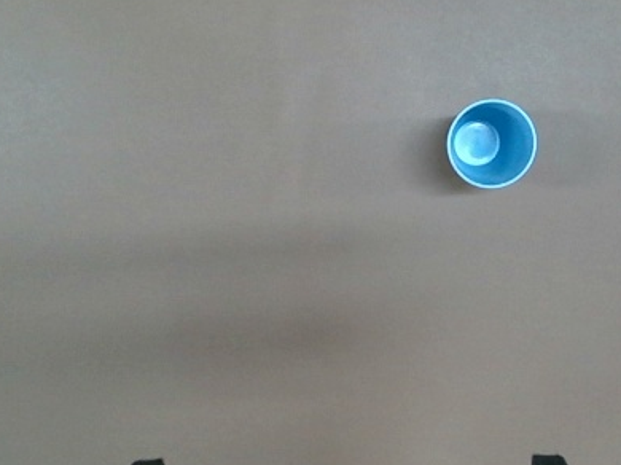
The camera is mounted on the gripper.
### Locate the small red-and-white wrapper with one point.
I can't tell, because I don't see any small red-and-white wrapper.

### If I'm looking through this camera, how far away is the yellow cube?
I don't see a yellow cube.

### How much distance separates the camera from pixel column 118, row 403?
73.9 cm

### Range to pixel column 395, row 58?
63.5 cm

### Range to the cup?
61.9 cm

